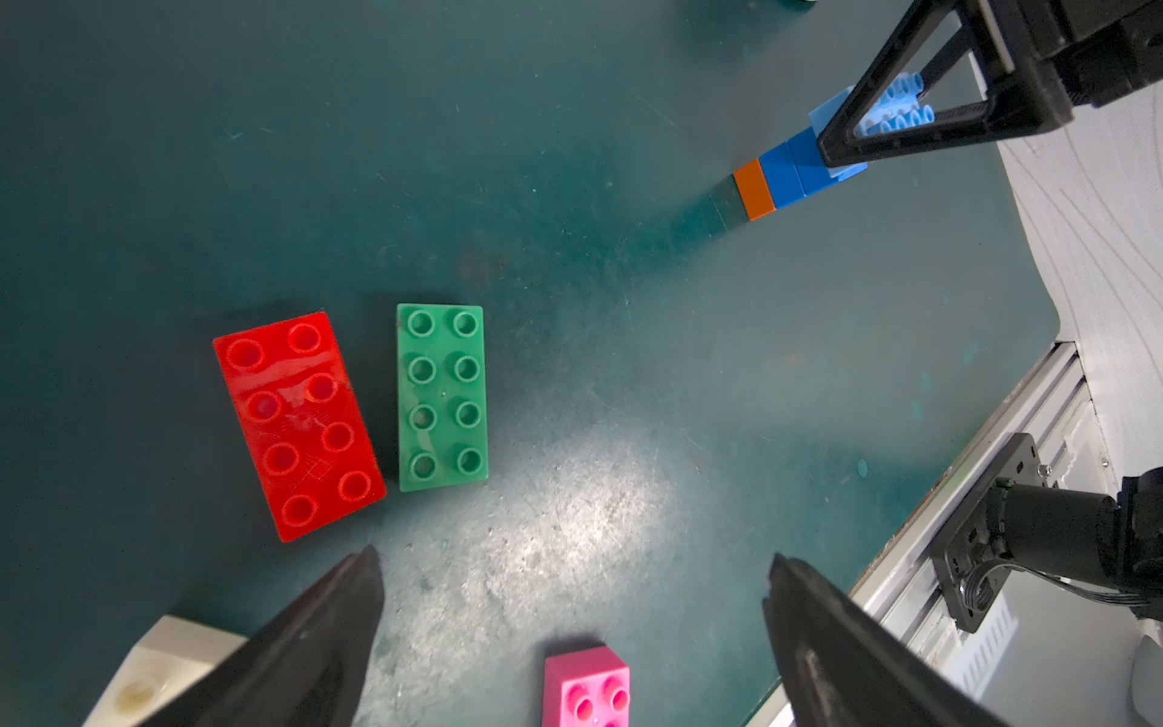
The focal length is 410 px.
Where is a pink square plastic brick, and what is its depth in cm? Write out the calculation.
Position in the image: (584, 690)
Opposite edges: (544, 686), (630, 686)
Size in the image = 630 - 544 = 86 px
Real size ≈ 3.4 cm
Distance = focal length × real size / size in the image = 410 × 3.4 / 86 = 16.2 cm
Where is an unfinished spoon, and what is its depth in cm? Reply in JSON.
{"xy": [779, 172], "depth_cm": 23.3}
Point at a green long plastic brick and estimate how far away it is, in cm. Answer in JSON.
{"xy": [441, 397], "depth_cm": 15.0}
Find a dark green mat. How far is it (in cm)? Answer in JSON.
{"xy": [629, 315], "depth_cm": 21.0}
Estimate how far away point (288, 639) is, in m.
0.07
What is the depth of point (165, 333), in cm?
13.2
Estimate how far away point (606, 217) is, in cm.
21.1
